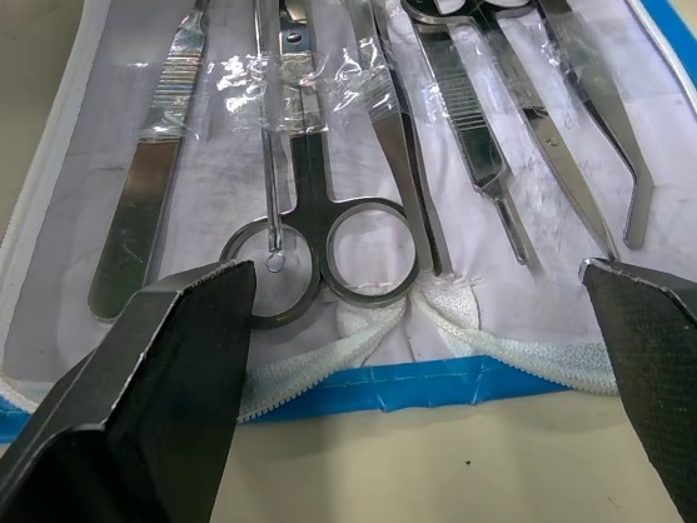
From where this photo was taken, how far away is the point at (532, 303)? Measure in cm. 9.5 centimeters.
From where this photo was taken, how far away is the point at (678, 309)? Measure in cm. 6.9 centimeters.
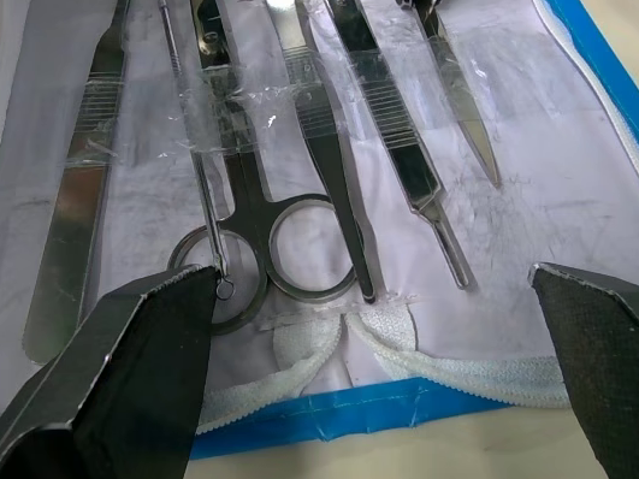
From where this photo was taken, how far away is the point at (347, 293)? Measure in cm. 10.1 centimeters.
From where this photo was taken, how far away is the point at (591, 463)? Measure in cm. 8.2 centimeters.
